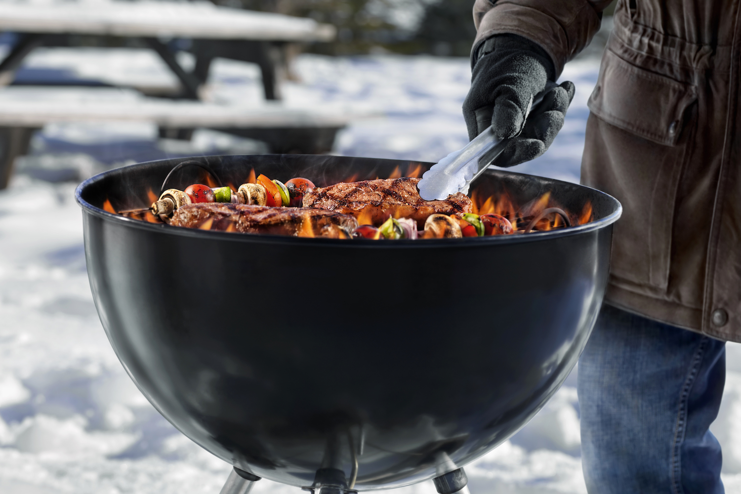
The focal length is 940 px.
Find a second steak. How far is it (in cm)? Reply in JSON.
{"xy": [384, 201], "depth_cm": 113.4}
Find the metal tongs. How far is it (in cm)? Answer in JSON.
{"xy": [468, 161], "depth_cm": 108.2}
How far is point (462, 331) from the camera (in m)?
0.88
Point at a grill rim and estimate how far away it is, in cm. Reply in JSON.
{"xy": [345, 244], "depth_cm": 84.3}
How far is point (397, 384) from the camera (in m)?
0.89
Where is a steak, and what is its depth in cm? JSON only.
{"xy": [265, 220], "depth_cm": 100.9}
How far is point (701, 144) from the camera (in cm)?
114.1
